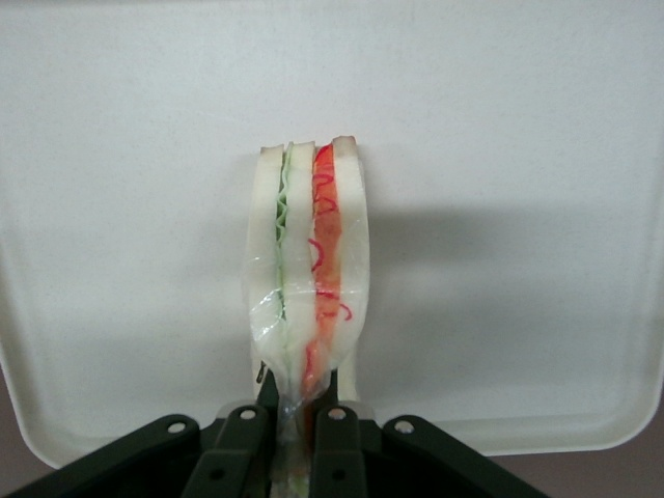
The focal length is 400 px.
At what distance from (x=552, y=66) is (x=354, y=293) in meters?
0.16

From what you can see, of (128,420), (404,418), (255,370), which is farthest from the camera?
(128,420)

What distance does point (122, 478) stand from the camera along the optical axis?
0.09 m

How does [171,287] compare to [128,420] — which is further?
[128,420]

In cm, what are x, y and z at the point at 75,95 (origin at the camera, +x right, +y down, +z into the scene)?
(-12.9, -7.9, 19.8)

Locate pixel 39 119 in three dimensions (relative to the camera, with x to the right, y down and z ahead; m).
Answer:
(-0.148, -0.068, 0.201)

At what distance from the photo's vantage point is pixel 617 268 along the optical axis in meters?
0.23

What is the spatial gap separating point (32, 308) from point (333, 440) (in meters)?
0.21

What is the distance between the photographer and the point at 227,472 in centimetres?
8.7

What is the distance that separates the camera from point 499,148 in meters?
0.21

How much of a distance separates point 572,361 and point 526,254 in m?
0.08

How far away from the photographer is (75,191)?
0.21 meters

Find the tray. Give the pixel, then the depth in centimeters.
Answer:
[519, 208], 21.6 centimeters

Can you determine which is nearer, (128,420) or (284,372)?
(284,372)

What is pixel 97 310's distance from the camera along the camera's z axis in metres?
0.23

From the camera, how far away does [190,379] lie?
240 mm

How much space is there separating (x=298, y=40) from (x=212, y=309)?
149 mm

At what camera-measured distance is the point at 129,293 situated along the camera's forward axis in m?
0.23

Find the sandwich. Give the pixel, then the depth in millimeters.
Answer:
[307, 275], 144 millimeters
